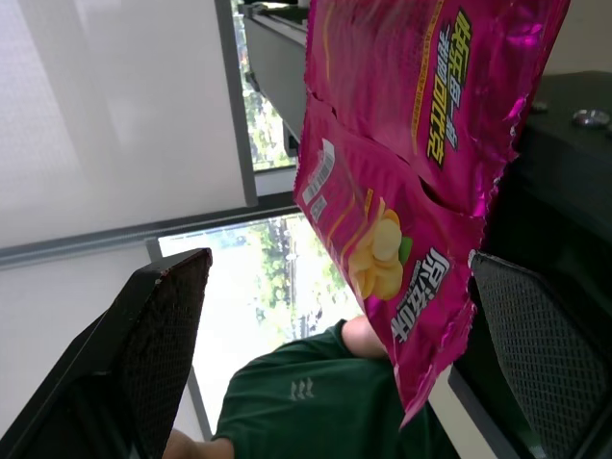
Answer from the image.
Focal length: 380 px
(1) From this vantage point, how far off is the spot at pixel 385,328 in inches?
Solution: 5.9 inches
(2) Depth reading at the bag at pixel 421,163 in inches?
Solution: 4.5 inches
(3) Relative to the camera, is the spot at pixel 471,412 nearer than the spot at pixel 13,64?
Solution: yes
